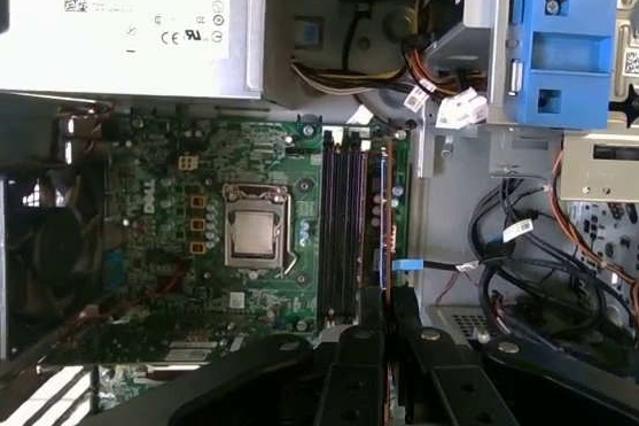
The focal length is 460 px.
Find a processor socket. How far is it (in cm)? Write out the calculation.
Location: (256, 208)
Edges: (256, 185), (257, 269)
Apparent size = √((257 − 256)² + (269 − 185)²) = 84 px
True size ≈ 6.6 cm
Distance from the camera = focal length × true size ÷ apparent size = 460 × 6.6 ÷ 84 = 36.1 cm
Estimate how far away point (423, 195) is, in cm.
37.7
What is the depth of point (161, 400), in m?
0.085
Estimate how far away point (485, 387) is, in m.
0.090
